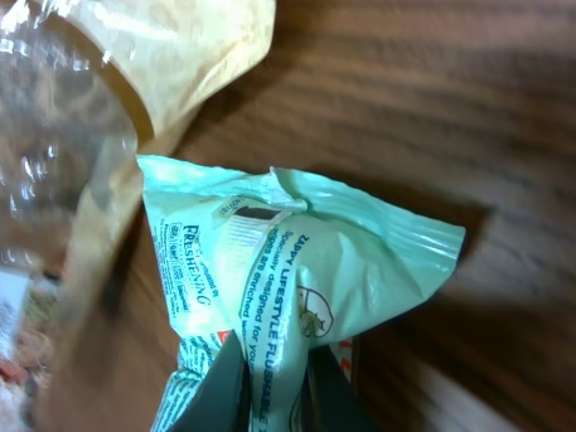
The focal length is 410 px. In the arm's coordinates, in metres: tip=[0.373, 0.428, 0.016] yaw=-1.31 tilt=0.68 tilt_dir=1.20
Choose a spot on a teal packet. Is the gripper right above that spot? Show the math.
Teal packet: at (298, 261)
Spot straight below the gripper: (321, 324)
Offset right in the picture ≈ 0.012 m (measured in the arm's xy plane; from this camera angle, the point appears left of the landing spot)
Offset up in the picture ≈ 0.025 m
Picture right, in the arm's axes = (cos(yaw), sin(yaw)) = (cos(-1.31), sin(-1.31)) = (0.258, -0.966)
Picture up, in the arm's axes = (-sin(yaw), cos(yaw)) = (0.966, 0.258)
Move = offset right * picture right + offset up * picture up = 0.012 * (0.258, -0.966) + 0.025 * (0.966, 0.258) = (0.027, -0.005) m
Goal = tip + move = (0.373, 0.428) + (0.027, -0.005) = (0.400, 0.423) m
Distance to move = sqrt(0.027^2 + (-0.005)^2) = 0.027 m
Lined up (within 0.02 m)? 0.027 >= 0.02, so no
